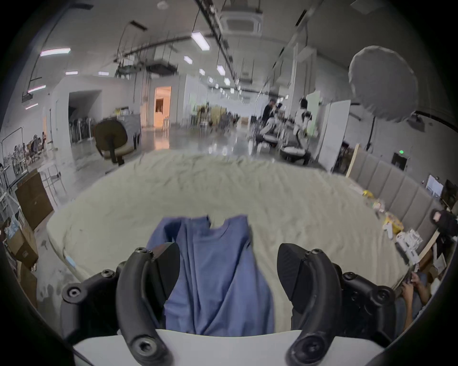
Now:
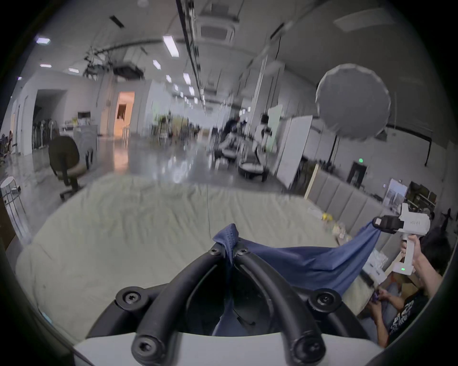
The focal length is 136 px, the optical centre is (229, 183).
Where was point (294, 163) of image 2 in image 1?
[335, 148]
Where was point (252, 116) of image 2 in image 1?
[291, 103]
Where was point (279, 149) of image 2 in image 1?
[320, 133]
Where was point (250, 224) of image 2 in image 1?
[296, 188]
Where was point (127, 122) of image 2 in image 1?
[165, 114]
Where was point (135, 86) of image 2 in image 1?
[170, 81]
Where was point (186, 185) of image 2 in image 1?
[234, 157]
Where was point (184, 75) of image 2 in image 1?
[218, 67]
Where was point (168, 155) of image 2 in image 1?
[209, 141]
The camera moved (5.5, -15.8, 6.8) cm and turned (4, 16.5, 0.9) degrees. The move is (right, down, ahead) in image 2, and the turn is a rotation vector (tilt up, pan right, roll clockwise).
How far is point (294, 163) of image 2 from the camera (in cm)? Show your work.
Match in image 1: (335, 148)
Lens distortion: too large to triangulate
Estimated depth ≈ 295.7 cm
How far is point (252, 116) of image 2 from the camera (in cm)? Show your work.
Match in image 1: (291, 103)
Lens distortion: too large to triangulate
Estimated depth ≈ 557.3 cm
